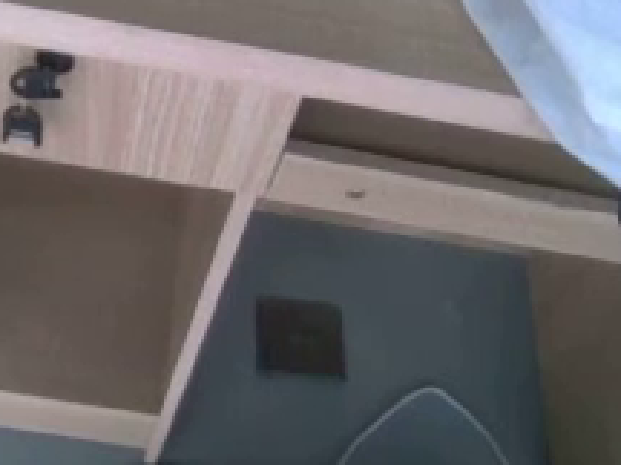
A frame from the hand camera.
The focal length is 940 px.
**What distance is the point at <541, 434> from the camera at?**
about 1230 millimetres

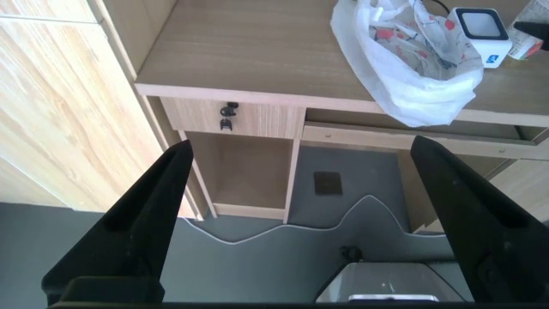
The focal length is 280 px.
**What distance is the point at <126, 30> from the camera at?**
about 453 millimetres

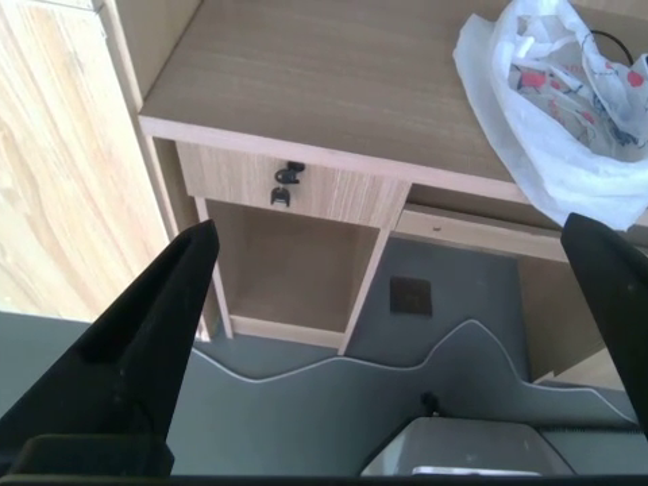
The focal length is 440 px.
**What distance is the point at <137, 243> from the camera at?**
about 684 millimetres

